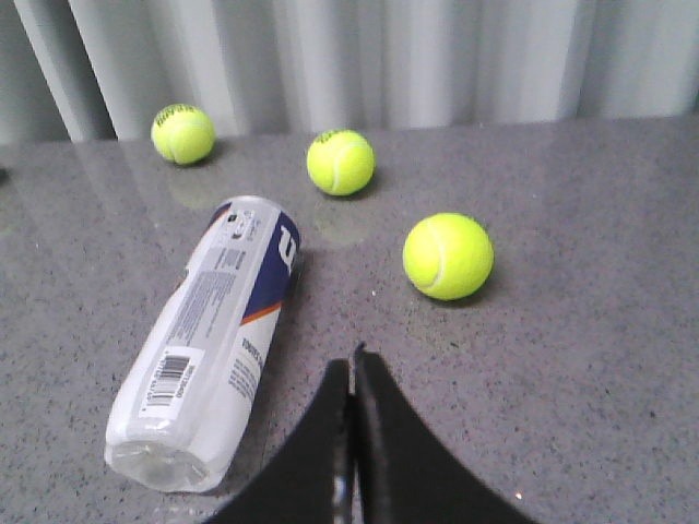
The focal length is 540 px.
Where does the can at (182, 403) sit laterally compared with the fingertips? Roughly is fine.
left: 9 centimeters
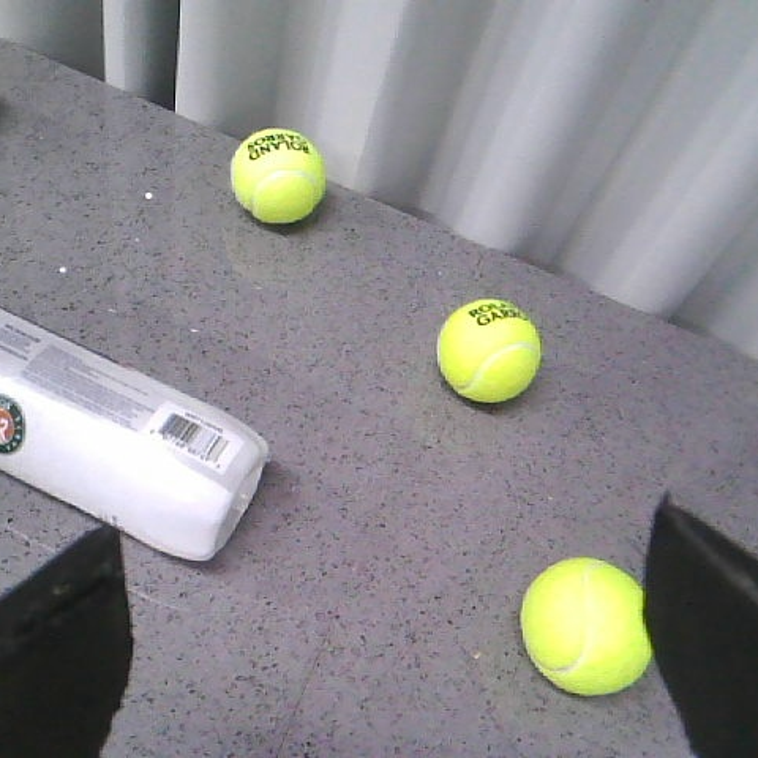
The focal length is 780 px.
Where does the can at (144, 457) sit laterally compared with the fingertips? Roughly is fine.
left: 11 centimeters
